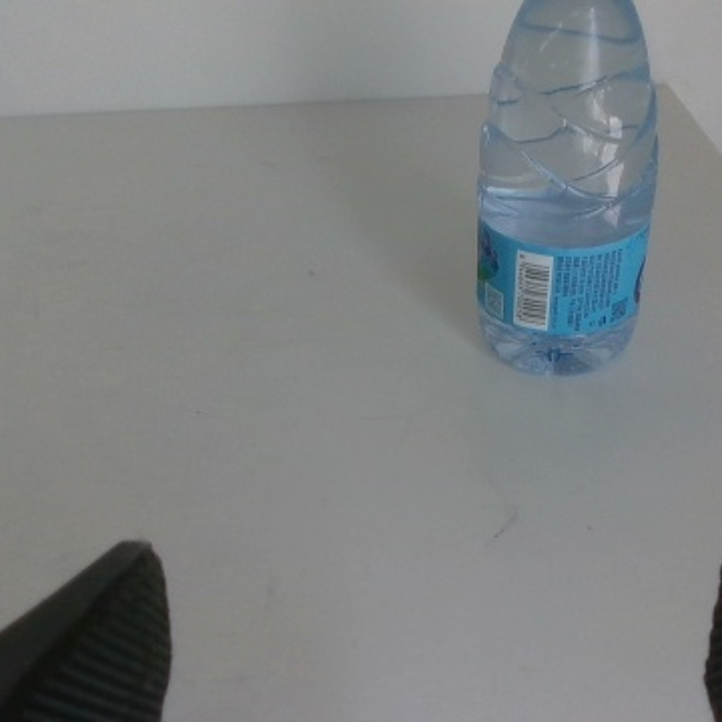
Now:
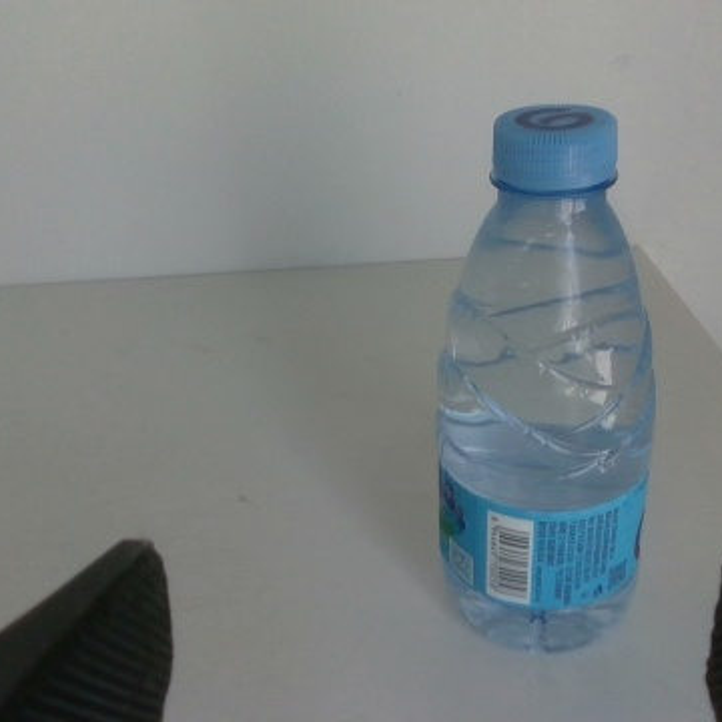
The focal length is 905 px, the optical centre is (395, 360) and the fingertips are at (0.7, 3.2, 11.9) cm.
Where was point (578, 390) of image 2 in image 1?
[593, 141]
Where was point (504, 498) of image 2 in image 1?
[530, 238]
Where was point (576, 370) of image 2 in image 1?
[592, 124]
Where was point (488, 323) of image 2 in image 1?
[522, 92]
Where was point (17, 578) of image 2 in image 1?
[132, 323]
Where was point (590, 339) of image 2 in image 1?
[605, 104]
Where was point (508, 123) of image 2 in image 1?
out of view
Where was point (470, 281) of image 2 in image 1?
[507, 62]
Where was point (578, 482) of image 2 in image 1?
[590, 223]
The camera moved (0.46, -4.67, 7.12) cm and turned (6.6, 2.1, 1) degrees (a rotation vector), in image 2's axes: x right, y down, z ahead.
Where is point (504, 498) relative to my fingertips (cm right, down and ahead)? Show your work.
In image 1: (530, 238)
Lens distortion: small
Without the rotation = (530, 238) rotated by (-6.6, -2.1, -1) degrees = (494, 341)
Disparity in y = 341 - 498 = -157 px
Pixels from centre = 341 - 360 = -19 px
Depth = (focal length × move down - pixels from centre × move ahead) / disparity = (905 × (-4.67) - (-19) × 7.12) / (-157) = (-4226.35 - (-135.28)) / (-157) = -4091.07 / (-157) = 26.1 cm
Right of the camera = (x - centre x) × depth / focal length = (504 - 395) × 26.1 / 905 = 3.1 cm
Down from the camera = (y - centre y) × depth / focal length = (498 - 360) × 26.1 / 905 = 4.0 cm
From the fingertips = (right, down, depth) - fingertips = (3.1, 4.0, 26.1) - (0.7, 3.2, 11.9) = (2.4, 0.8, 14.2) cm
Between the fingers? no
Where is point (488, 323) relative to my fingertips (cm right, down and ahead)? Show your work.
In image 1: (522, 92)
Lens distortion: small
Without the rotation = (522, 92) rotated by (-6.6, -2.1, -1) degrees = (482, 201)
Disparity in y = 201 - 323 = -122 px
Pixels from centre = 201 - 360 = -159 px
Depth = (focal length × move down - pixels from centre × move ahead) / disparity = (905 × (-4.67) - (-159) × 7.12) / (-122) = (-4226.35 - (-1132.08)) / (-122) = -3094.27 / (-122) = 25.4 cm
Right of the camera = (x - centre x) × depth / focal length = (488 - 395) × 25.4 / 905 = 2.6 cm
Down from the camera = (y - centre y) × depth / focal length = (323 - 360) × 25.4 / 905 = -1.0 cm
From the fingertips = (right, down, depth) - fingertips = (2.6, -1.0, 25.4) - (0.7, 3.2, 11.9) = (1.9, -4.2, 13.5) cm
Between the fingers? no
